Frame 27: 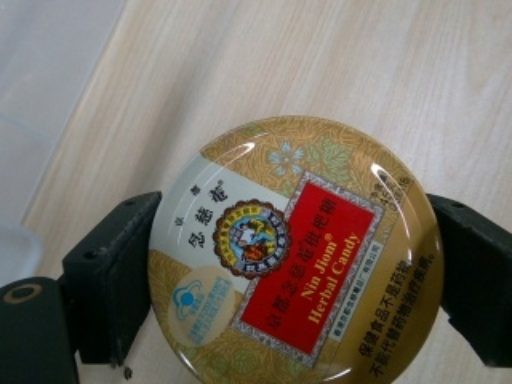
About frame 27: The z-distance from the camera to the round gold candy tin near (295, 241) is eight centimetres.
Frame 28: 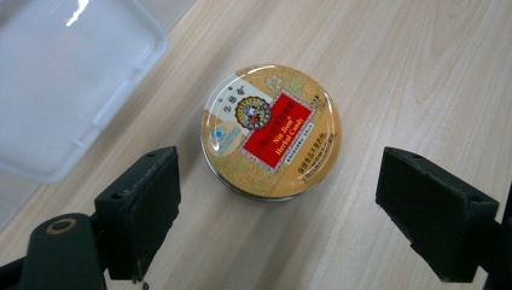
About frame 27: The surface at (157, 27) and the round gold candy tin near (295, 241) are thirteen centimetres apart.
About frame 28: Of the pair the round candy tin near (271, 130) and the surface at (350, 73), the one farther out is the surface at (350, 73).
